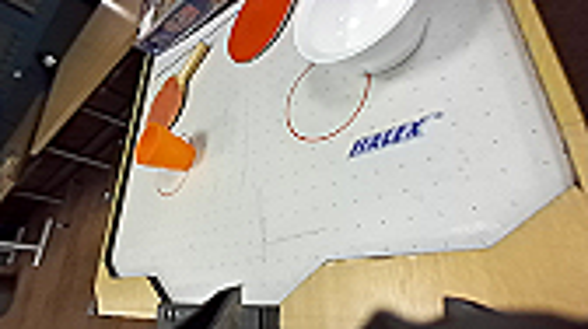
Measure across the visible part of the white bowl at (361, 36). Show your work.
Actual span: about 13.1 cm
Edges: (295, 36), (421, 36)
Apparent span = 421 - 295 = 126 px
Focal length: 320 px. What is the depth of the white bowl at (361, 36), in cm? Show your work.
Distance = focal length * actual span / apparent span = 320 * 13.1 / 126 = 33.3 cm
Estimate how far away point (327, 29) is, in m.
0.360
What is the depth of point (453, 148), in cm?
25.8
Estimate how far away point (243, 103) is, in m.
0.495
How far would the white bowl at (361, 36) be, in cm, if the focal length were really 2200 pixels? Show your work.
Distance = focal length * actual span / apparent span = 2200 * 13.1 / 126 = 228.7 cm
